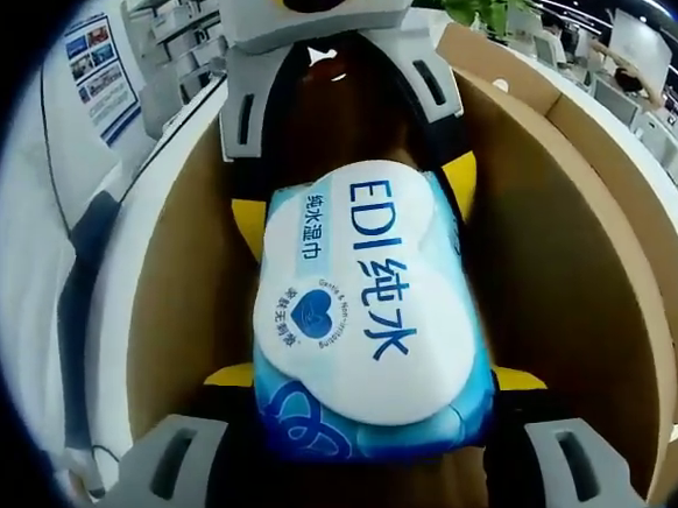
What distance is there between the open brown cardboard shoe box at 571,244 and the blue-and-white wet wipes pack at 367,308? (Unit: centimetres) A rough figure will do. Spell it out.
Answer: eight centimetres
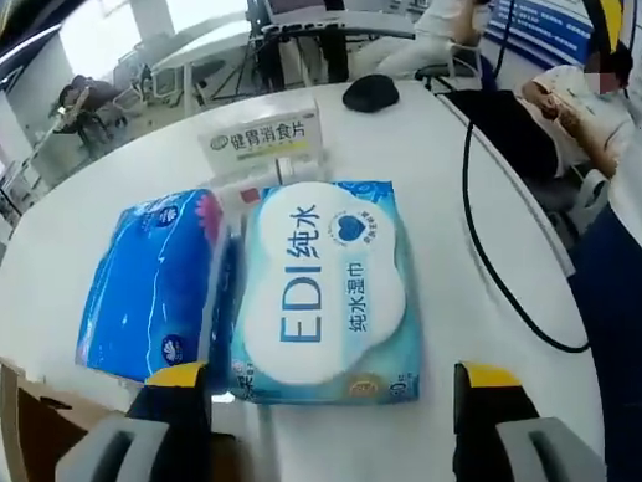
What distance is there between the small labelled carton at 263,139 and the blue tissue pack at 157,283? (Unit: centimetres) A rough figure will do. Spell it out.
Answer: sixteen centimetres
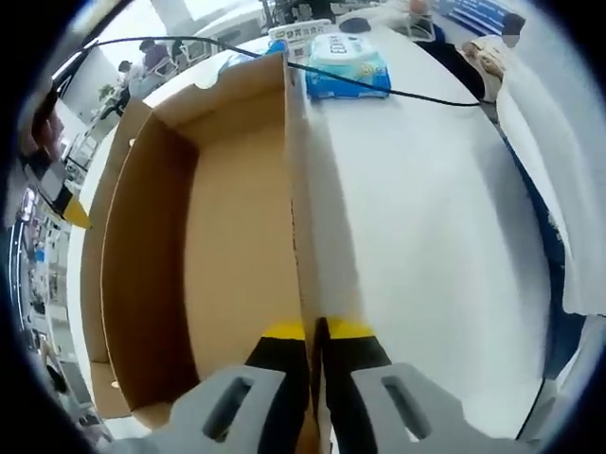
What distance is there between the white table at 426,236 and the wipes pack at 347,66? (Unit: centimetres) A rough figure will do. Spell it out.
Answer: nineteen centimetres
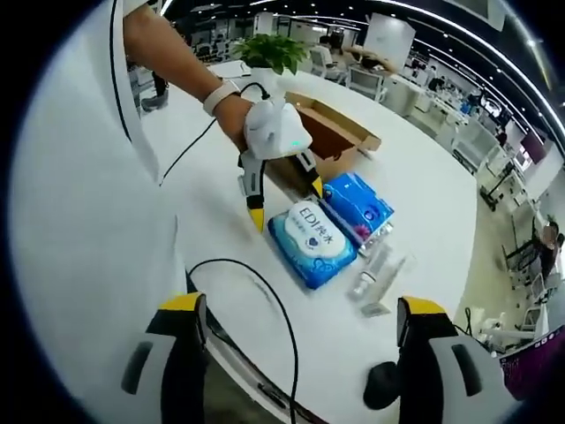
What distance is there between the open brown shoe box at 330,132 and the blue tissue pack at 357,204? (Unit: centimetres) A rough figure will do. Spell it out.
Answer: twenty-two centimetres
